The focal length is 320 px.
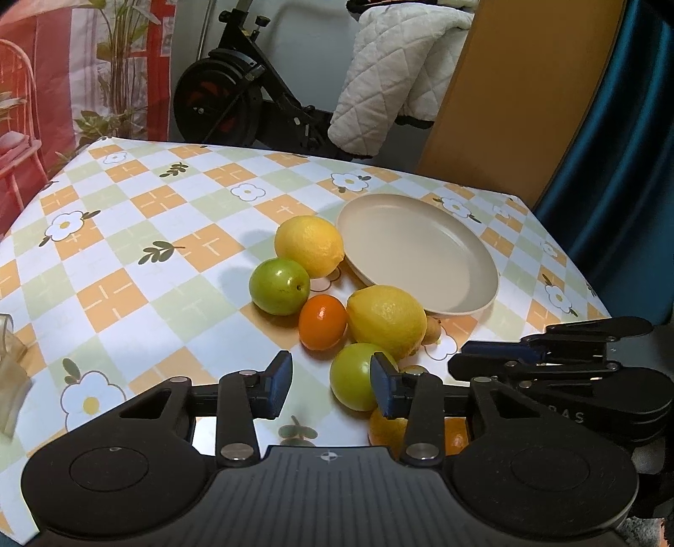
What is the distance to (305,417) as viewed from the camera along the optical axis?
20.4 cm

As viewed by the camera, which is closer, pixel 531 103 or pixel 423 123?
pixel 531 103

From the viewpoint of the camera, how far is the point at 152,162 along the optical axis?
15.13 inches

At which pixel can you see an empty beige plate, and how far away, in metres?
(417, 257), 0.348 metres

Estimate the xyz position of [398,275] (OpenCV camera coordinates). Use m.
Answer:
(0.070, -0.009, 0.319)

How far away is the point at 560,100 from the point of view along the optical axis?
0.45 meters

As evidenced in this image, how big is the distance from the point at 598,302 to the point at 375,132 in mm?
682

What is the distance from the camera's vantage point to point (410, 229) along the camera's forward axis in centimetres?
37.9

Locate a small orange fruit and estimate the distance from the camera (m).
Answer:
(322, 322), 0.226 m

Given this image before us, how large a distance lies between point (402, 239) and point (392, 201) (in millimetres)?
61

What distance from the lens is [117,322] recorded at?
0.21 meters

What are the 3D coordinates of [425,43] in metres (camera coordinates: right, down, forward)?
(0.240, -0.603, 0.590)

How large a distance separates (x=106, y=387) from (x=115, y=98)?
35.90 inches

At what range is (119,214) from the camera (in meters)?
0.30

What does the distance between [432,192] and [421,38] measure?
1.545ft

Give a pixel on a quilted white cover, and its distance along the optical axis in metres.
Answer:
(392, 80), 0.669 metres

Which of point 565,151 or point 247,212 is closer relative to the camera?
point 247,212

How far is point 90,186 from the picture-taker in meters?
0.32

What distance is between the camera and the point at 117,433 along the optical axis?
2.27 inches

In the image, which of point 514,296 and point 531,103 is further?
point 531,103

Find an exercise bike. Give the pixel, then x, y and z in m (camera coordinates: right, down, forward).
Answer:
[236, 93], at (-0.347, -0.716, 0.984)
